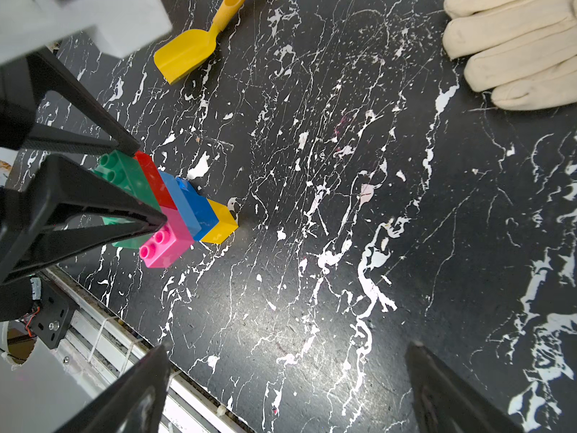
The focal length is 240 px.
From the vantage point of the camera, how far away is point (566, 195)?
19.2 centimetres

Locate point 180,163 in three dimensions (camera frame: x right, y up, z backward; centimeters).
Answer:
(-15.2, 7.0, -34.3)

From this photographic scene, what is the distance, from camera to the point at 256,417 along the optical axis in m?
0.249

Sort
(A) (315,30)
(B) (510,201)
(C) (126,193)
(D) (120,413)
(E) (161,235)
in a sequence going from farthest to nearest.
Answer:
(A) (315,30), (B) (510,201), (E) (161,235), (C) (126,193), (D) (120,413)

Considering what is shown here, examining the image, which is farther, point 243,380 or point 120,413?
point 243,380

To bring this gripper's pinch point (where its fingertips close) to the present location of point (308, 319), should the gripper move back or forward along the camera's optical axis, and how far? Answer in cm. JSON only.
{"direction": "forward", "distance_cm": 15.2}

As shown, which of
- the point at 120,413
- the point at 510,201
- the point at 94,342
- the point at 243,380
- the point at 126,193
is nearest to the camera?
the point at 120,413

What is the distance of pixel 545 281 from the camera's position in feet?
0.615

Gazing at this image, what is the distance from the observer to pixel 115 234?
145 mm

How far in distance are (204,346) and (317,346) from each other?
13.6 cm

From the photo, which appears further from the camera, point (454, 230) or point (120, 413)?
point (454, 230)

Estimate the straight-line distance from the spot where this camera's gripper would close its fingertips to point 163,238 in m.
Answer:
0.128

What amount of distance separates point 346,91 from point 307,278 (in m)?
0.198

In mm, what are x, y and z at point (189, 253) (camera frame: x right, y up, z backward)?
(-128, -45, -313)

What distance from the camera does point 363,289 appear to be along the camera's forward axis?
0.233 meters

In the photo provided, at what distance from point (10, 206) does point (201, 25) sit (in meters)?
0.388

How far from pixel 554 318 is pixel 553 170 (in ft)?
0.361

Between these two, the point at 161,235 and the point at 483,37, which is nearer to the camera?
the point at 161,235

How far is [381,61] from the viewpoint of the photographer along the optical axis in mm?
265

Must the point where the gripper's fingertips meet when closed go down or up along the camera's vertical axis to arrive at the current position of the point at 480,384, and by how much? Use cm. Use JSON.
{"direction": "down", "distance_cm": 7.4}

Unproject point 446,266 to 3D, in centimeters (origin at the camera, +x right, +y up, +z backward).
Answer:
(14.0, -4.1, -21.2)

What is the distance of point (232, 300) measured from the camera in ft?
0.919

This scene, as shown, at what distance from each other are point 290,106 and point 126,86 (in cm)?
31.2

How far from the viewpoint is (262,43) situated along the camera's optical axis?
32.8cm

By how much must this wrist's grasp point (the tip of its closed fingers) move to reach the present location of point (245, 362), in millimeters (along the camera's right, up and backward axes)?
(-48, -97, -168)

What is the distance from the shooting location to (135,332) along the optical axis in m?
0.336

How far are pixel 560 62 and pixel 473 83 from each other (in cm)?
5.7
